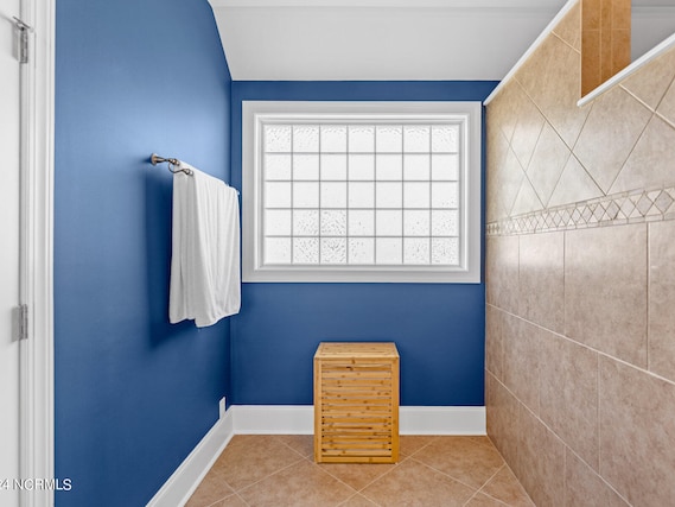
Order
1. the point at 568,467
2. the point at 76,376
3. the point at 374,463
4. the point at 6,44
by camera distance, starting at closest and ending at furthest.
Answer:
1. the point at 6,44
2. the point at 76,376
3. the point at 568,467
4. the point at 374,463

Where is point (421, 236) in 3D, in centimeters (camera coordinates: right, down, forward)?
(60, -12, 279)

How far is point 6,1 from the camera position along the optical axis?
102 centimetres

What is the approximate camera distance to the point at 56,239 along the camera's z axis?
1.15m

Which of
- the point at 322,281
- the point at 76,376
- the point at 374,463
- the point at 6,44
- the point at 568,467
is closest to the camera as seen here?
the point at 6,44

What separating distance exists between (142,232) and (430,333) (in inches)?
74.0

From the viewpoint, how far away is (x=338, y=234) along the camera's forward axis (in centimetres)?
282

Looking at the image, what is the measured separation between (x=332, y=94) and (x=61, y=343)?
2.18 m

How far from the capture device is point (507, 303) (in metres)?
2.24

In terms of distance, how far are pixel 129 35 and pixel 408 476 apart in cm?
244

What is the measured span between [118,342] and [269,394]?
1.48 meters

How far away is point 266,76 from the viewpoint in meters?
2.69

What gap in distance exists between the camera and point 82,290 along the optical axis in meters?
1.25

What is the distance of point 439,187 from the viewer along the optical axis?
9.14 ft

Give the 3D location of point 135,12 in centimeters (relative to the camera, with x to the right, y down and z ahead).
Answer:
(-78, -94, 155)

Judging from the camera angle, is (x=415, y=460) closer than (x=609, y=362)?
No

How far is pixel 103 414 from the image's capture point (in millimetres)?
1347

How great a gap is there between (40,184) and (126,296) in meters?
0.53

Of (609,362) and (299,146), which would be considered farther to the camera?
(299,146)

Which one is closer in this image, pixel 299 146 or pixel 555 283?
pixel 555 283

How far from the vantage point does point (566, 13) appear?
156cm

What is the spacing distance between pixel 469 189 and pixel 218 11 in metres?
1.94

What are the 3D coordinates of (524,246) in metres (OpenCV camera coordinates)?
(0.97, -0.04, 2.01)
